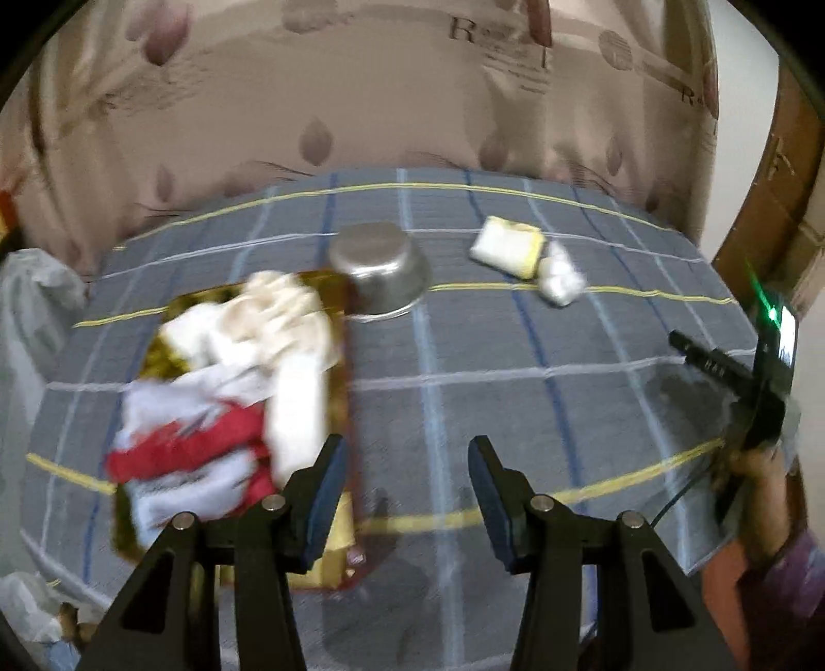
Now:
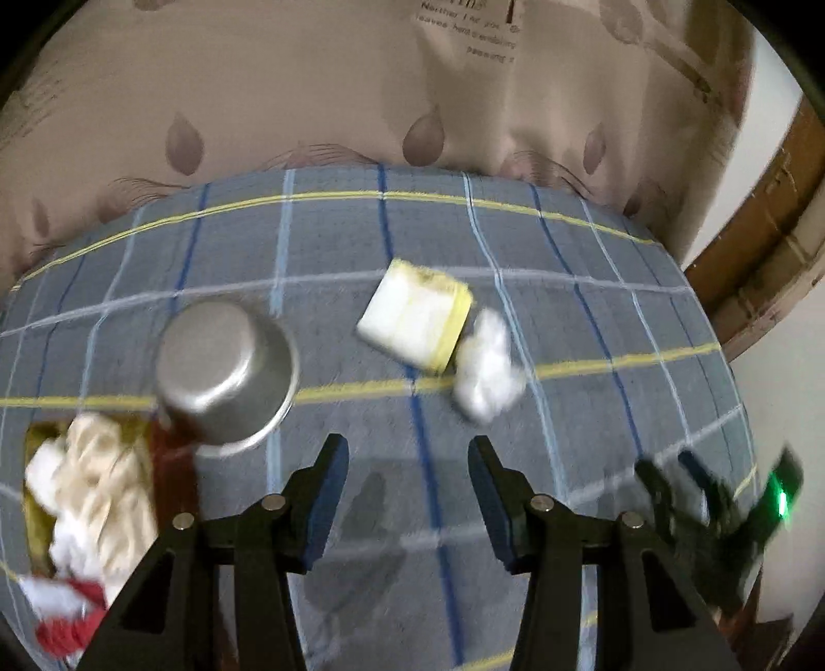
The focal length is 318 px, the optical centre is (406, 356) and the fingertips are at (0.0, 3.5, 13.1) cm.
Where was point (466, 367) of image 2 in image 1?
[547, 272]
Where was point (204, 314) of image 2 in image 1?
[368, 227]
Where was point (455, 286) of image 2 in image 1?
[532, 229]
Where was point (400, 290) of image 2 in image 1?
[497, 230]
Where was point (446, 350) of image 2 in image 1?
[531, 263]
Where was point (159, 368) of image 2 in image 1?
[332, 255]
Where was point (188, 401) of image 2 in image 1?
[361, 271]
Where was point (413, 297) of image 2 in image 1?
[507, 233]
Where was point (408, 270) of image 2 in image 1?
[500, 220]
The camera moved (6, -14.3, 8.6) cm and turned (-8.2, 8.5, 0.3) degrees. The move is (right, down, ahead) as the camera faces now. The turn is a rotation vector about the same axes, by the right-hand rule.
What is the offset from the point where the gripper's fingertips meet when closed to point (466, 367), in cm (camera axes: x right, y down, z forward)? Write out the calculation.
Match in image 1: (547, 272)
Lens distortion: too large to triangulate
Estimated depth ≈ 21.8 cm
Right of the camera = (x − centre x) × depth / focal length = (466 − 406) × 21.8 / 318 = 4.1 cm
Down from the camera = (y − centre y) × depth / focal length = (367 − 356) × 21.8 / 318 = 0.8 cm
Offset = (right, down, depth) − fingertips = (4.1, 0.8, 21.8) − (0.0, 3.5, 13.1) = (4.1, -2.7, 8.7) cm
Between the fingers? no
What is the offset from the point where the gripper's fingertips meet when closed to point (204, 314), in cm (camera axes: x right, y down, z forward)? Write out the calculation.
Match in image 1: (368, 227)
Lens distortion: noticeable, but triangulation still works here
Without the rotation = (368, 227) rotated by (8.2, -8.5, -0.3) degrees = (313, 165)
Disparity in y = 165 − 314 = -149 px
Pixels from centre = 165 − 356 = -191 px
Depth = (focal length × move down − pixels from centre × move ahead) / disparity = (318 × (-14.3) − (-191) × 8.6) / (-149) = (-4547.4 − (-1642.6)) / (-149) = -2904.8 / (-149) = 19.5 cm
Right of the camera ≈ -14.6 cm
Down from the camera ≈ -3.1 cm
Offset = (right, down, depth) − fingertips = (-14.6, -3.1, 19.5) − (0.0, 3.5, 13.1) = (-14.6, -6.6, 6.4) cm
Between the fingers? no
